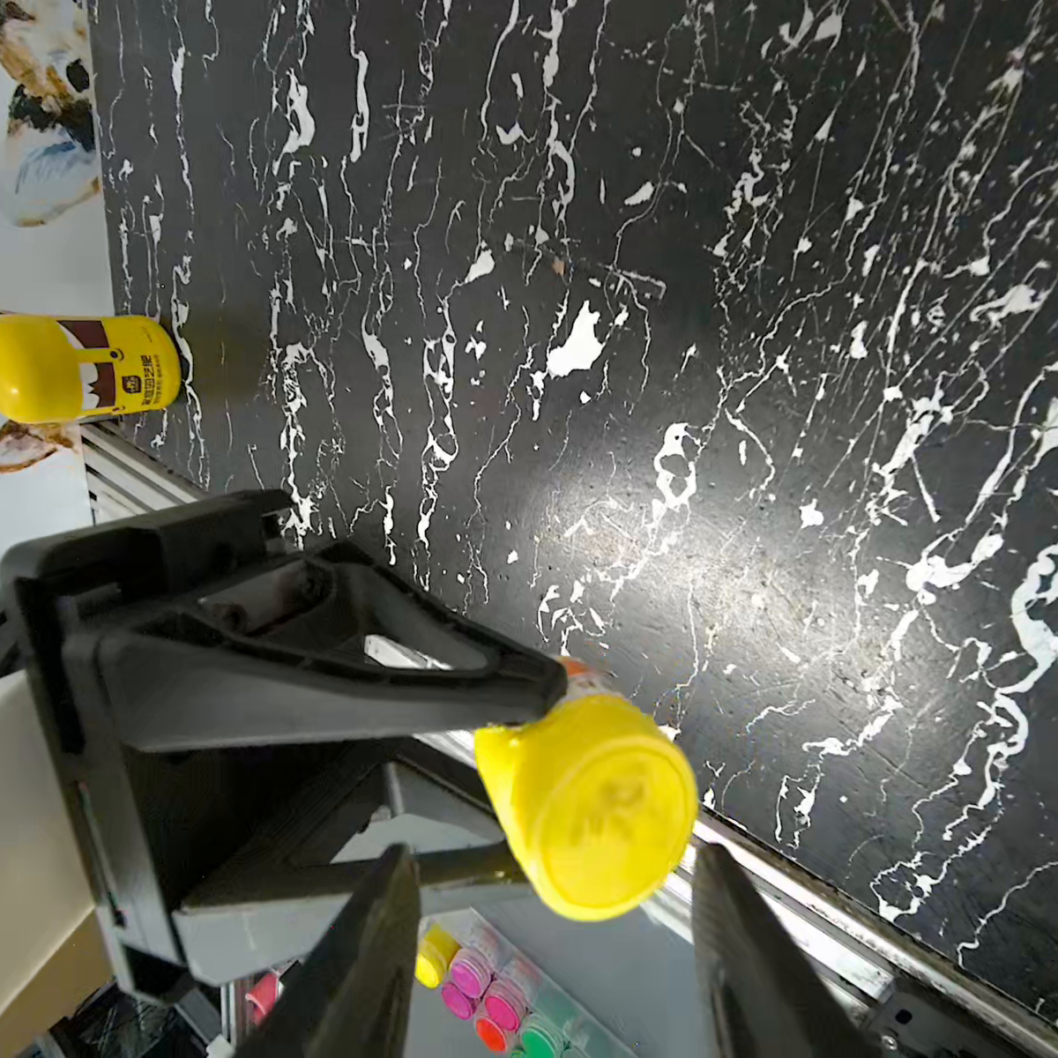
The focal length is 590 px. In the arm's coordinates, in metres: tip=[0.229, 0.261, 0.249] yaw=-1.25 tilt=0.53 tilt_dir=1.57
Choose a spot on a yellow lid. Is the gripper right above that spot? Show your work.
Yellow lid: pixel (585, 777)
Spot straight below the gripper: (562, 875)
Gap right in the picture: about 0.001 m
Gap up in the picture: about 0.013 m
Picture right, in the arm's axes = (cos(yaw), sin(yaw)) = (cos(-1.25), sin(-1.25)) = (0.315, -0.949)
Picture up, in the arm's axes = (-sin(yaw), cos(yaw)) = (0.949, 0.315)
Move = gap right * picture right + gap up * picture up = 0.001 * (0.315, -0.949) + 0.013 * (0.949, 0.315) = (0.013, 0.003) m
Target = tip + move = (0.229, 0.261) + (0.013, 0.003) = (0.242, 0.264) m
Length of the move = sqrt(0.013^2 + 0.003^2) = 0.013 m
Lined up (within 0.02 m)? 0.013 < 0.02, so yes
